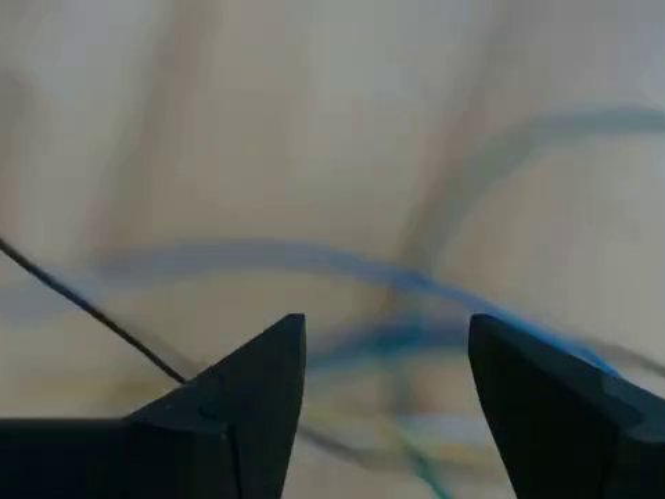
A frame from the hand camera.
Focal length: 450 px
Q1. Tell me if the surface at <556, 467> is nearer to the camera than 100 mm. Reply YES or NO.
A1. YES

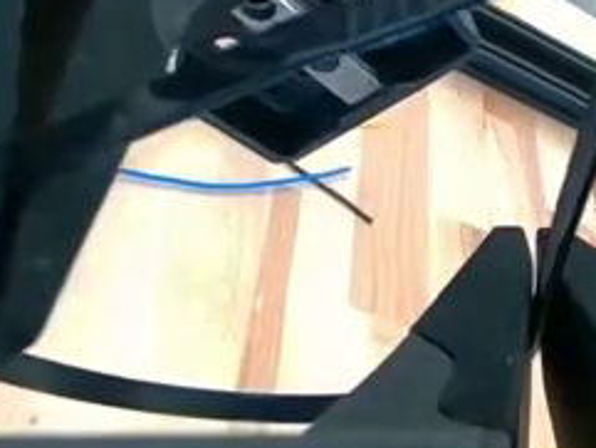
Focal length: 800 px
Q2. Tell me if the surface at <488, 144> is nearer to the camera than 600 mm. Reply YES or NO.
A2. YES

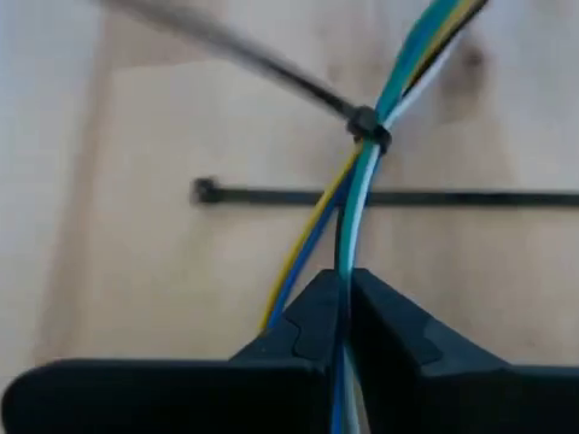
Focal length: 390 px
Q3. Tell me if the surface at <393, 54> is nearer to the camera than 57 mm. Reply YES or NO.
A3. NO

